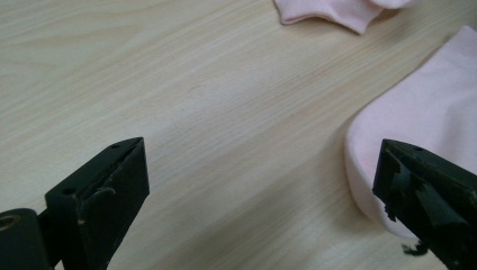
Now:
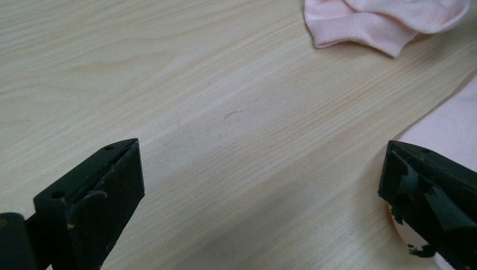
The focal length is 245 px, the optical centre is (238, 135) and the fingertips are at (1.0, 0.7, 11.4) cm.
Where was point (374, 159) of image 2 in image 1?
[336, 132]
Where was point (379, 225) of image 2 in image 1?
[338, 195]
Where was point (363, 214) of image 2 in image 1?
[323, 184]
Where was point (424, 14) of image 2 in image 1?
out of view
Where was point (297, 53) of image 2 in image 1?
[264, 29]
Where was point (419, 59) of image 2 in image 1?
[384, 36]
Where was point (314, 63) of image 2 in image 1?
[280, 39]
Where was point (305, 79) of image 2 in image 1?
[271, 54]
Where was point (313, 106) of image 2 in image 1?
[278, 80]
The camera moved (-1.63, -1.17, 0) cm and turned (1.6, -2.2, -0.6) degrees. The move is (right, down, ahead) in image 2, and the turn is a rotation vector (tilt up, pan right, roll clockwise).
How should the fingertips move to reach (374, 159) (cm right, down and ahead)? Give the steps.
In image 1: (336, 132)
Lens distortion: small
Without the rotation = (336, 132) rotated by (-1.6, 2.2, 0.6) degrees = (347, 140)
Parallax in x = 347 - 374 = -27 px
Pixels from centre = 347 - 238 = 109 px
Depth = (focal length * move right - pixels from centre * move ahead) / parallax = (245 * (-1.63) - 109 * 0) / (-27) = (-399.35 - 0) / (-27) = -399.35 / (-27) = 14.8 cm
Right of the camera = (x - centre x) * depth / focal length = (374 - 238) * 14.8 / 245 = 8.2 cm
Down from the camera = (y - centre y) * depth / focal length = (159 - 135) * 14.8 / 245 = 1.4 cm
From the fingertips = (right, down, depth) - fingertips = (8.2, 1.4, 14.8) - (1.0, 0.7, 11.4) = (7.2, 0.7, 3.4) cm
If I closed now, would that point be between the fingertips? no
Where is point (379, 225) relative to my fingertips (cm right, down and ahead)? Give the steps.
In image 1: (338, 195)
Lens distortion: small
Without the rotation = (338, 195) rotated by (-1.6, 2.2, 0.6) degrees = (349, 204)
Parallax in x = 349 - 379 = -30 px
Pixels from centre = 349 - 238 = 111 px
Depth = (focal length * move right - pixels from centre * move ahead) / parallax = (245 * (-1.63) - 111 * 0) / (-30) = (-399.35 - 0) / (-30) = -399.35 / (-30) = 13.3 cm
Right of the camera = (x - centre x) * depth / focal length = (379 - 238) * 13.3 / 245 = 7.7 cm
Down from the camera = (y - centre y) * depth / focal length = (225 - 135) * 13.3 / 245 = 4.9 cm
From the fingertips = (right, down, depth) - fingertips = (7.7, 4.9, 13.3) - (1.0, 0.7, 11.4) = (6.7, 4.2, 1.9) cm
If I closed now, would that point be between the fingertips? no
